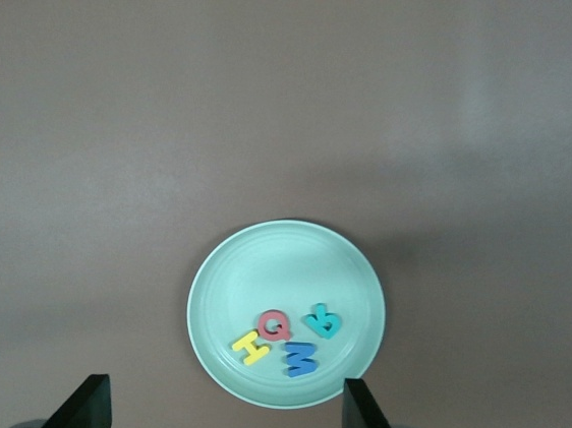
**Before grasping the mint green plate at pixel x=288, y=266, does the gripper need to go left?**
No

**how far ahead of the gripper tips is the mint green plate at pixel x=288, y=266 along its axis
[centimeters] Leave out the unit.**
25.2

